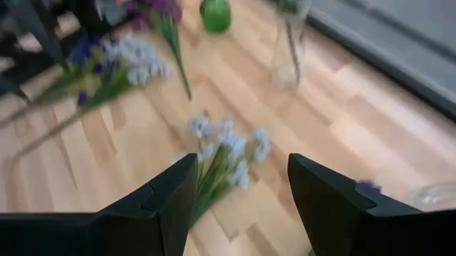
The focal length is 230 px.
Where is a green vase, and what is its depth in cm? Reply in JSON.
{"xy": [219, 24], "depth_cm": 49.9}
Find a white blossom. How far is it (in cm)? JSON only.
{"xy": [239, 180], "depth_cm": 34.4}
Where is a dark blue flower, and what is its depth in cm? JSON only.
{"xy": [83, 96], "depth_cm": 49.8}
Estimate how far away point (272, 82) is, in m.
0.427
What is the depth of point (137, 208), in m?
0.059
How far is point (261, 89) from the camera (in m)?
0.424
